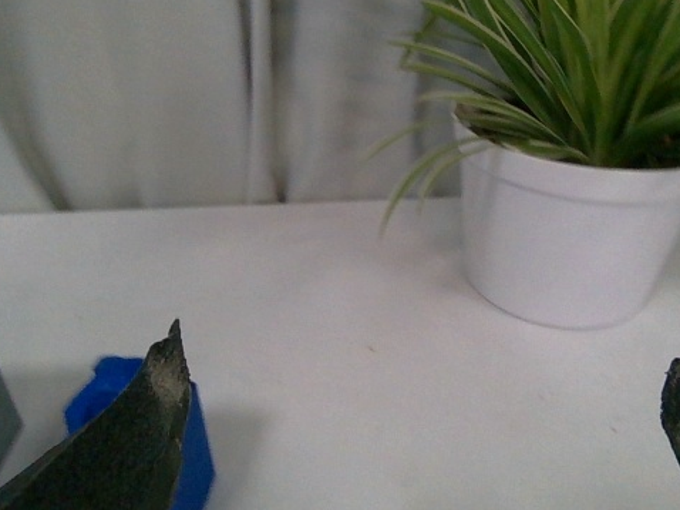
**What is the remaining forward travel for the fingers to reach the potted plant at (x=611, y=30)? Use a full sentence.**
The approach-axis offset between the TCP and the potted plant at (x=611, y=30) is 0.256 metres.

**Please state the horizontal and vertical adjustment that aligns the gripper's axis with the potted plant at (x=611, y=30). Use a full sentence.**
The alignment correction needed for the potted plant at (x=611, y=30) in the end effector's frame is 0.126 metres to the right and 0.015 metres up.

